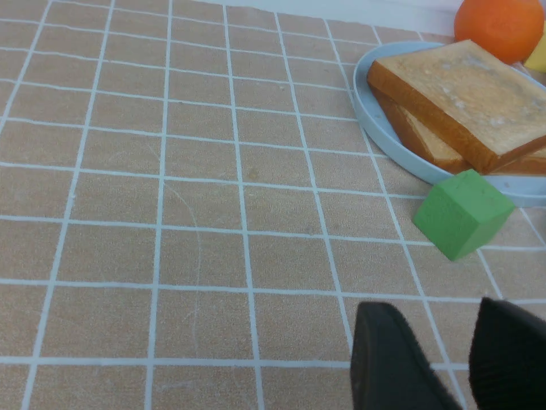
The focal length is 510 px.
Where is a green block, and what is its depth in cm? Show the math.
Position in the image: (462, 213)
Edge pixels: (435, 245), (488, 182)
Apparent size = √((488 - 435)² + (245 - 182)²) = 82 px
True size ≈ 4.8 cm
Distance from the camera = focal length × true size / apparent size = 510 × 4.8 / 82 = 29.9 cm
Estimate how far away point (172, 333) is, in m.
0.238
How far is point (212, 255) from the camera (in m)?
0.274
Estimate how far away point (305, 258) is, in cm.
28.4
